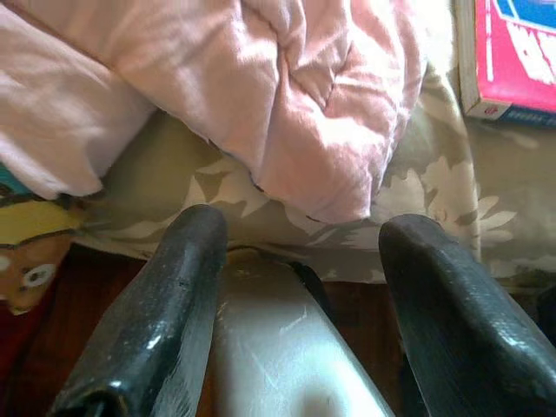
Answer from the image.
Need depth of the point at column 472, row 104 from the camera. Report lengths in millimetres.
169 mm.
Depth reading at the point at column 535, row 188? Report lengths in millimetres.
192 mm.
Assess if the point at column 245, row 65 is at a larger distance from the camera than the point at column 145, row 152.
No.
Work out how far the point at column 259, row 23 is from the camera's viewpoint. Report lengths in millimetres.
125 mm.
How far away does the point at column 192, row 319 sit from the point where this was shot? Report lengths in millimetres.
63 mm.
